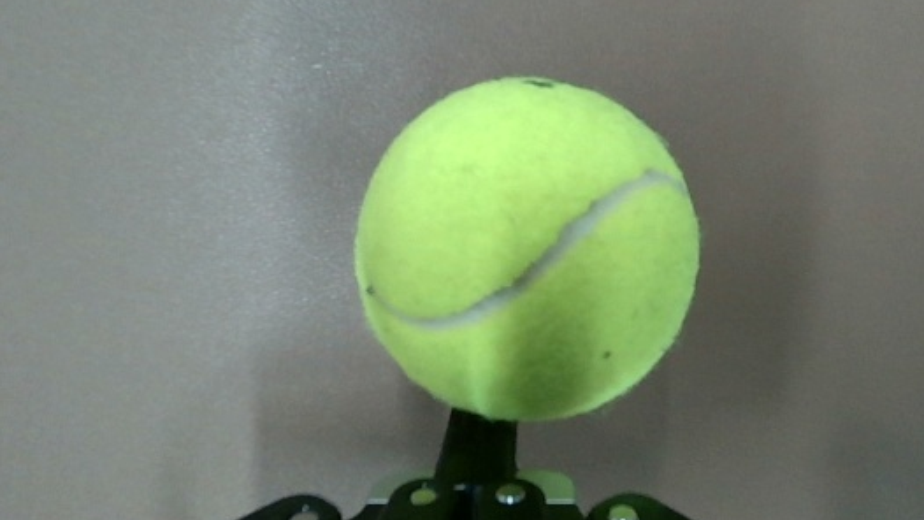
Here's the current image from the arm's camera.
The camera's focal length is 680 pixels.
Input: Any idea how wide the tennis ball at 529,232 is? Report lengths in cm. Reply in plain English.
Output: 6.0 cm
